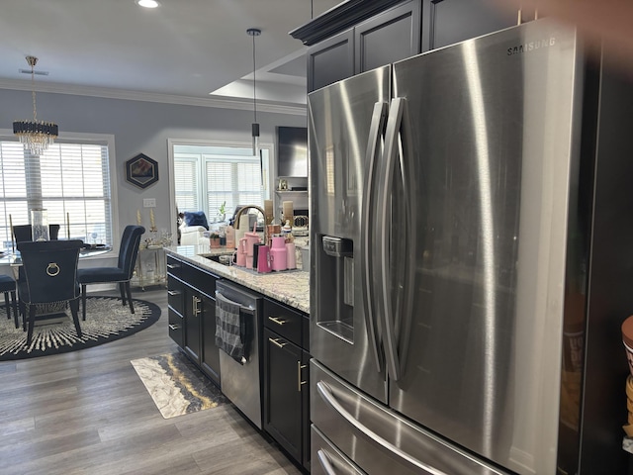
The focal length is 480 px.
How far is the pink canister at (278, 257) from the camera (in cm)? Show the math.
Opposite edges: (278, 247), (278, 271)
Physical span ≈ 14.6 cm
Span in pixels = 271 − 247 = 24 px
Depth = focal length × physical span / span in pixels = 480 × 14.6 / 24 = 292.0 cm
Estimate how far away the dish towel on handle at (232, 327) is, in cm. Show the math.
Opposite edges: (216, 291), (243, 363)
Physical span ≈ 42.6 cm
Span in pixels = √((243 − 216)² + (363 − 291)²) = 77 px
Depth = focal length × physical span / span in pixels = 480 × 42.6 / 77 = 265.6 cm
